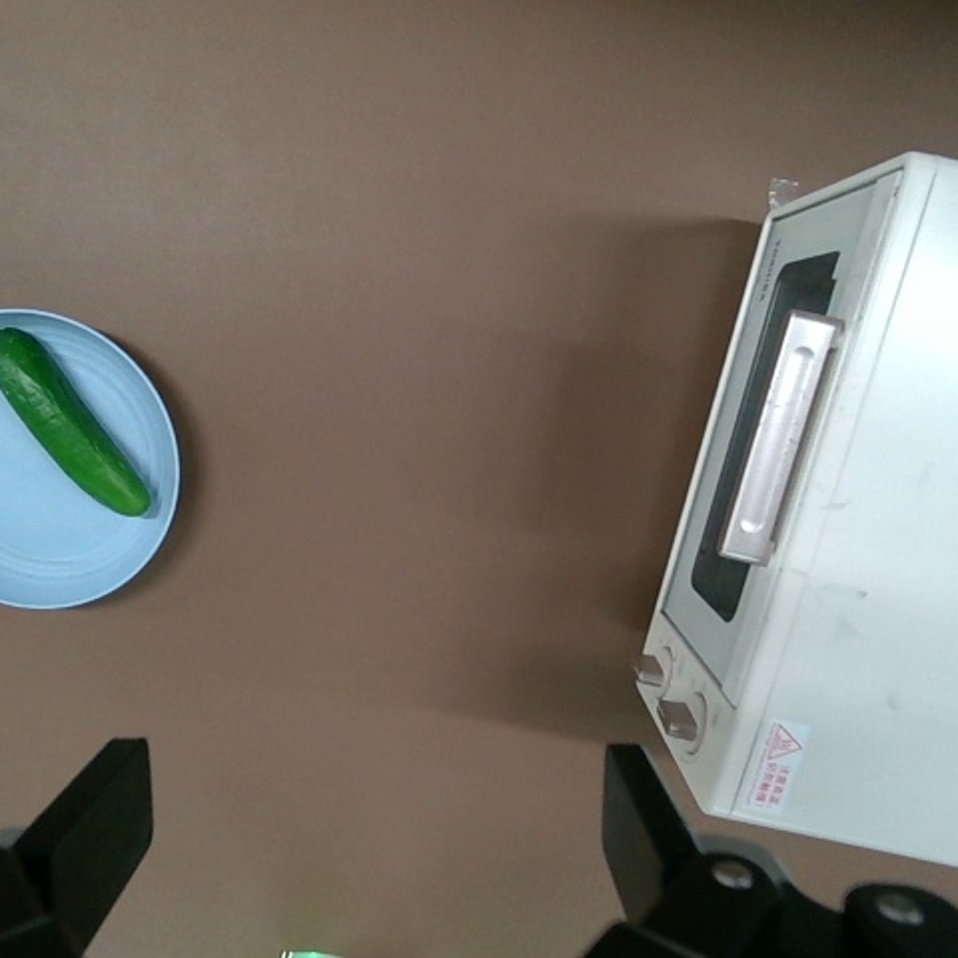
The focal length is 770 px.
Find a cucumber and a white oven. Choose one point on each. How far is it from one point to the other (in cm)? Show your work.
Cucumber: at (28, 378), depth ≈ 54.2 cm
White oven: at (855, 673), depth ≈ 40.2 cm
Gap in the image plane ≈ 53.9 cm
Depth gap = 54.2 - 40.2 = 14.0 cm
Straight-line distance = √(gap in the image plane² + depth gap²) = √(53.9² + 14.0²) = 55.7 cm
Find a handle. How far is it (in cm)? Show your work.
Pixel: (811, 338)
Opposite edges: (741, 559), (817, 315)
Apparent size = √((817 - 741)² + (559 - 315)²) = 256 px
True size ≈ 13.1 cm
Distance from the camera = focal length · true size / apparent size = 770 · 13.1 / 256 = 39.4 cm
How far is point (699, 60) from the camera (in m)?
0.543
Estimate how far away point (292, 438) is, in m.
0.592
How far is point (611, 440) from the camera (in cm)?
59.1
